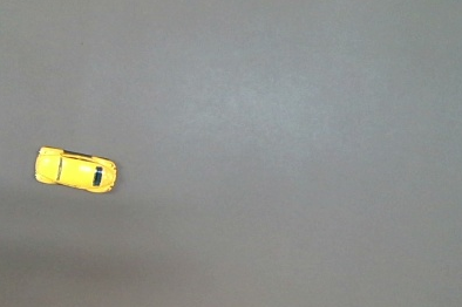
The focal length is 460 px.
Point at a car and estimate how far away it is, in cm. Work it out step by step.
Pixel: (74, 170)
Endpoints: (36, 163), (116, 178)
Size in pixels = √((116 − 36)² + (178 − 163)²) = 81 px
Real size ≈ 10.5 cm
Distance = focal length × real size ÷ size in pixels = 460 × 10.5 ÷ 81 = 59.6 cm
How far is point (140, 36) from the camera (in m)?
0.589
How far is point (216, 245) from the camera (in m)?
0.622
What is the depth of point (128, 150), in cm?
60.7
